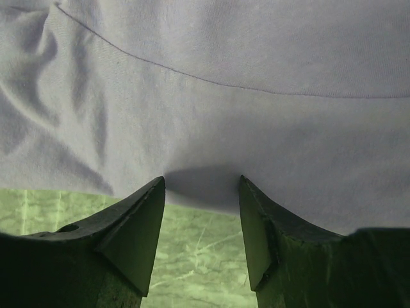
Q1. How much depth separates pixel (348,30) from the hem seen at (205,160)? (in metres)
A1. 0.038 metres.

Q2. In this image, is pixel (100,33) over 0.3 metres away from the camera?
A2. No.

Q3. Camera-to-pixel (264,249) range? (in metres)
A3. 0.079 metres.

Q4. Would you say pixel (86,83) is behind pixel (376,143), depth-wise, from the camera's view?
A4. Yes.

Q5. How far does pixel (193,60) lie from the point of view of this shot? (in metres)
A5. 0.129 metres.

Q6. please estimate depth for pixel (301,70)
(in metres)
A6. 0.119 metres.

